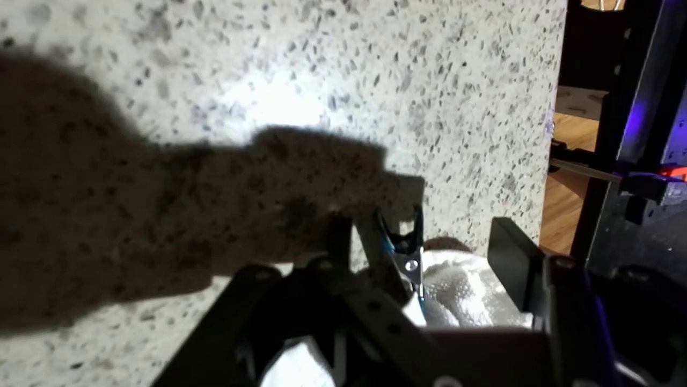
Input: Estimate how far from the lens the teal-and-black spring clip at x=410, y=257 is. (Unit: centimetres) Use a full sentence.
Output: The distance between the lens and the teal-and-black spring clip at x=410, y=257 is 16.7 cm.
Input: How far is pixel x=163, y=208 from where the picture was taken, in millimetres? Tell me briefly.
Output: The distance from the camera to pixel x=163, y=208 is 126 mm.
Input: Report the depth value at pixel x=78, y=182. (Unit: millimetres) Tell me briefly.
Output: Pixel x=78, y=182 lies at roughly 111 mm from the camera.
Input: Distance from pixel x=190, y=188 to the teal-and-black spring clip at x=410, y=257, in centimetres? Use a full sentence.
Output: A straight line from the teal-and-black spring clip at x=410, y=257 to pixel x=190, y=188 would be 9.2 cm long.
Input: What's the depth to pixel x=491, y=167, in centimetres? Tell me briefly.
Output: Pixel x=491, y=167 is at a depth of 20.5 cm.
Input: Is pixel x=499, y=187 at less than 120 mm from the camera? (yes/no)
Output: No
